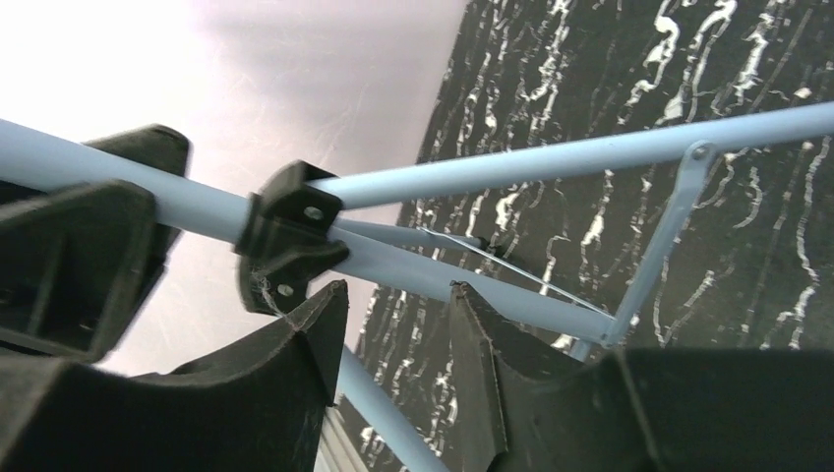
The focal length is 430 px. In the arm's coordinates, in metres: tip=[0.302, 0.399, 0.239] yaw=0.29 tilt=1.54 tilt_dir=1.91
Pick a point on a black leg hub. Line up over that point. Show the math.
Black leg hub: pixel (290, 236)
Where the gripper would land: (723, 387)
Offset right in the image: about -0.017 m
Offset up in the image: about 0.022 m
Image right, in the arm's axes = (cos(yaw), sin(yaw)) = (cos(0.29), sin(0.29)) = (0.958, 0.286)
Image up, in the arm's axes = (-sin(yaw), cos(yaw)) = (-0.286, 0.958)
Move = offset right * image right + offset up * image up = -0.017 * (0.958, 0.286) + 0.022 * (-0.286, 0.958) = (-0.023, 0.016) m
Target = tip + move = (0.302, 0.399) + (-0.023, 0.016) = (0.279, 0.415) m
Length of the move = sqrt((-0.023)^2 + 0.016^2) = 0.028 m
Lined up already (within 0.02 m)? 0.028 >= 0.02, so no
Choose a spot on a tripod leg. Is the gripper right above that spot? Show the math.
Tripod leg: pixel (511, 295)
Where the gripper would land: (723, 387)
Offset right in the image: about -0.025 m
Offset up in the image: about 0.035 m
Image right, in the arm's axes = (cos(yaw), sin(yaw)) = (cos(0.29), sin(0.29)) = (0.958, 0.286)
Image up, in the arm's axes = (-sin(yaw), cos(yaw)) = (-0.286, 0.958)
Move = offset right * image right + offset up * image up = -0.025 * (0.958, 0.286) + 0.035 * (-0.286, 0.958) = (-0.034, 0.026) m
Target = tip + move = (0.302, 0.399) + (-0.034, 0.026) = (0.268, 0.425) m
Length of the move = sqrt((-0.034)^2 + 0.026^2) = 0.043 m
Lined up (within 0.02 m)? 0.043 >= 0.02, so no
